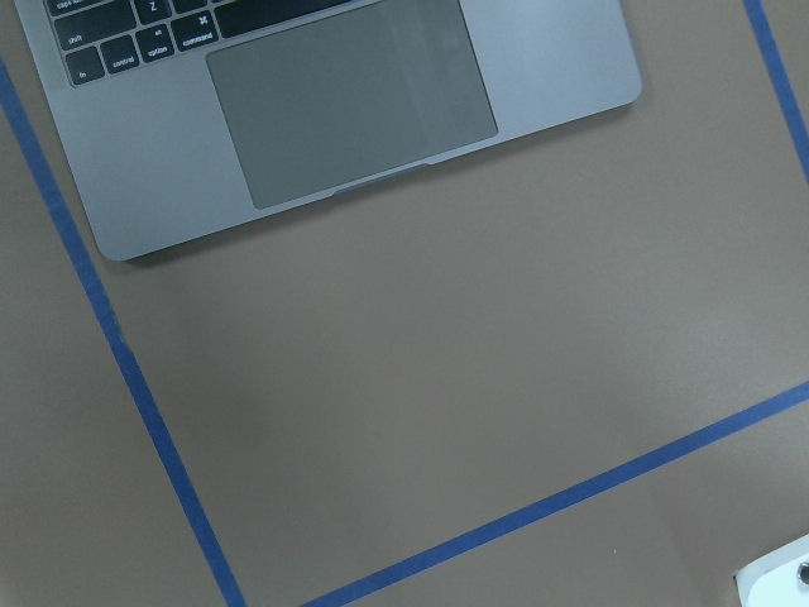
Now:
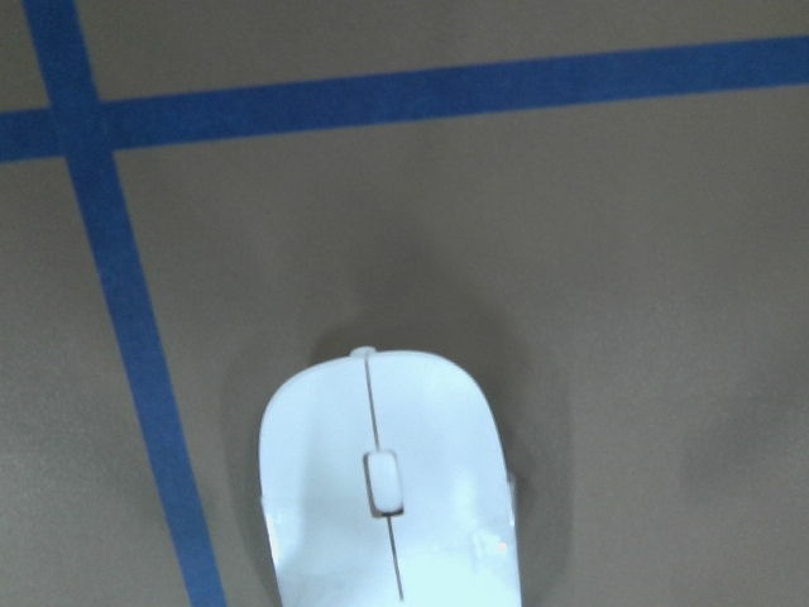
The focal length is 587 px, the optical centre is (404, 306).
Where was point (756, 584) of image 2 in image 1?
out of view
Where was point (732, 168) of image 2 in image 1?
[498, 567]
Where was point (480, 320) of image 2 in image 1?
out of view
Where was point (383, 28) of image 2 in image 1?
[348, 566]
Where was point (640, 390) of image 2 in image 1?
out of view
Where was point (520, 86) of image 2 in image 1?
[404, 568]
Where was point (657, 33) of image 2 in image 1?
[447, 533]
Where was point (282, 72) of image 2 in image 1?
[317, 592]
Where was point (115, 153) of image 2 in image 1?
out of view
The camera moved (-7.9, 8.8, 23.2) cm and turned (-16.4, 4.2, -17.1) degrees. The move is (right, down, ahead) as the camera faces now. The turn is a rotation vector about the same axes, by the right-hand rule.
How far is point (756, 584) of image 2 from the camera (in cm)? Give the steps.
Same point in image 1: out of view, so can't triangulate
Depth: about 17.9 cm
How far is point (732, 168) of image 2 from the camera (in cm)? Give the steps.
Same point in image 1: (498, 567)
Lens distortion: small
Corrected for the turn = (498, 567) rotated by (16.4, -4.2, 17.1) degrees = (399, 394)
Disparity in x = 399 - 732 = -333 px
Pixels from centre = 399 - 404 = -5 px
Depth = (focal length * move right - pixels from centre * move ahead) / disparity = (587 * (-7.9) - (-5) * 23.2) / (-333) = (-4637.3 - (-116)) / (-333) = -4521.3 / (-333) = 13.6 cm
